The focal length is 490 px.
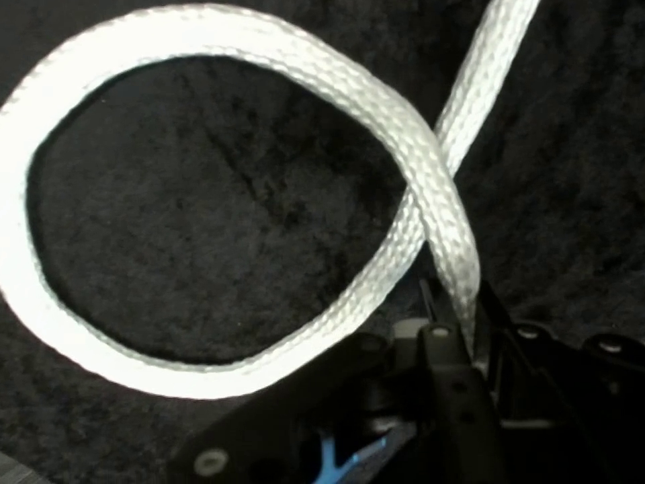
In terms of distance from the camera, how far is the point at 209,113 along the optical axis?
0.556 ft

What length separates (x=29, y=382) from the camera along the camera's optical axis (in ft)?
0.746

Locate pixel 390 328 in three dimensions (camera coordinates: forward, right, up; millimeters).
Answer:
(200, 28, -35)

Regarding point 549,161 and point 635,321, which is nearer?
point 549,161

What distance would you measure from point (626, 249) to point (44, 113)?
8.20 inches

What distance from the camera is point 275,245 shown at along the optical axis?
0.190 metres

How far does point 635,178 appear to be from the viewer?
6.67 inches

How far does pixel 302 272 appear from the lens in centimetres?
19.5

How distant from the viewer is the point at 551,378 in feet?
0.315

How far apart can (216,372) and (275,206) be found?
3.01 inches

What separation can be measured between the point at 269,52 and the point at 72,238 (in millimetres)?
104

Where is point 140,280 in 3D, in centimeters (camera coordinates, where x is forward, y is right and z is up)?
(19.9, -7.0, -1.5)

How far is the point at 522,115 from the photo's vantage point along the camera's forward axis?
0.532ft

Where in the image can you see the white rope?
[203, 33]

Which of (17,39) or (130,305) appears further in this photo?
(130,305)

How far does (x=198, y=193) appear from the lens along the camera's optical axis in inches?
7.16

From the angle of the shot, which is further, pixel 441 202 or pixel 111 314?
pixel 111 314

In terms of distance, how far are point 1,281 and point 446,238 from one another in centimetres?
15.7
